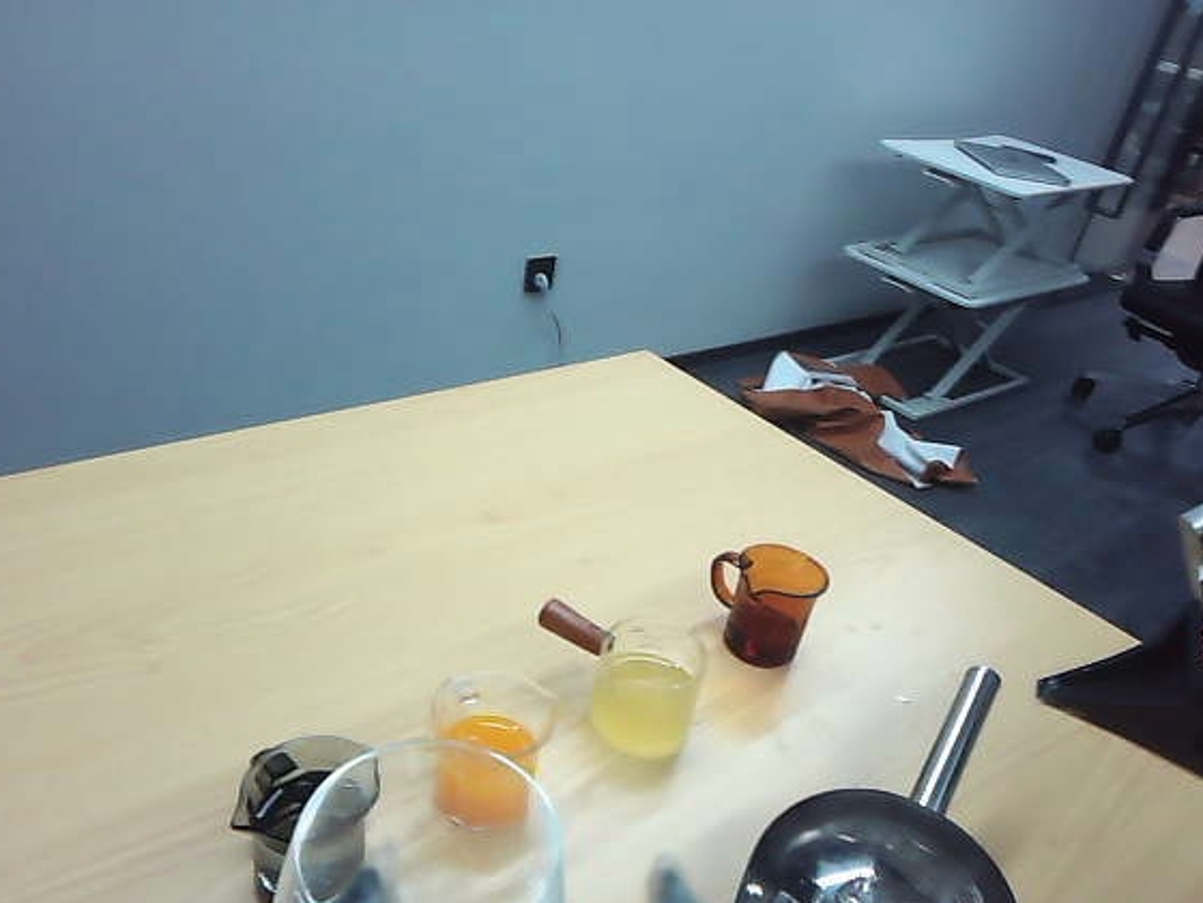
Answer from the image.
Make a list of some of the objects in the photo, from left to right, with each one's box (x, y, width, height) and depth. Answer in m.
1. amber glass mug: [711, 544, 118, 122], 0.621 m
2. brown cloth: [739, 353, 238, 133], 2.802 m
3. laptop: [956, 140, 114, 45], 2.981 m

